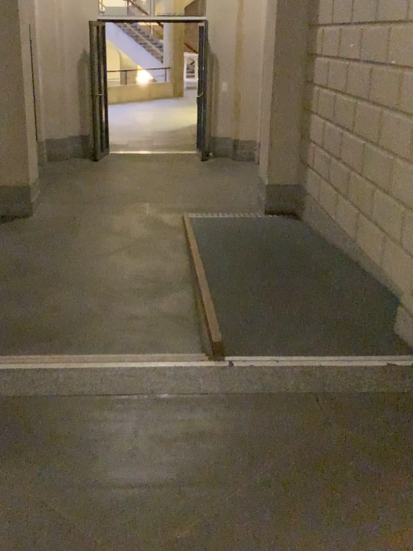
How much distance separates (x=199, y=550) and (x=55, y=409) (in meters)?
1.02

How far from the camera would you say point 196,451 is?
272 cm

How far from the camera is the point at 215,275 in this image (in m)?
4.90

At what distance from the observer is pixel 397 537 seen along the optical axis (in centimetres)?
230

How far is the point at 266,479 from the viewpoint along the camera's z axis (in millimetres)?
2561

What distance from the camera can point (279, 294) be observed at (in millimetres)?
4546

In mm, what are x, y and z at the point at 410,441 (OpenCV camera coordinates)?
(811, 660, 2814)

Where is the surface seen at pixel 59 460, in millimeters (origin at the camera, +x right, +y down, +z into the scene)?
(-564, 706, 2623)

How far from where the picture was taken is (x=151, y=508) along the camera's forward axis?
2.39m

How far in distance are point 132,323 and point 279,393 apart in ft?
5.91

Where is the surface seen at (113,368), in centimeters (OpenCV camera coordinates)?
(-45, 45, 332)

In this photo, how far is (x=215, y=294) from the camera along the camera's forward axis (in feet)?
14.6

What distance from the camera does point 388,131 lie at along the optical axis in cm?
461

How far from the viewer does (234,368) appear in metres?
3.38
